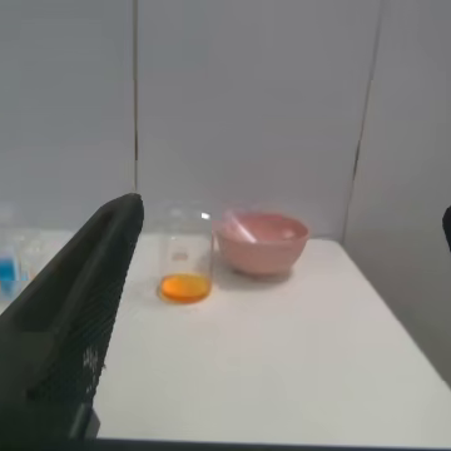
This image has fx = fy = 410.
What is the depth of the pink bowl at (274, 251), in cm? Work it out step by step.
Actual size ≈ 12.7 cm
Edge pixels: (218, 243), (305, 243)
Size in the image = 305 − 218 = 87 px
Distance from the camera = focal length × actual size / size in the image = 410 × 12.7 / 87 = 59.9 cm
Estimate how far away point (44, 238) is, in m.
0.706
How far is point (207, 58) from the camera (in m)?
0.667
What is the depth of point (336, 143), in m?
0.747
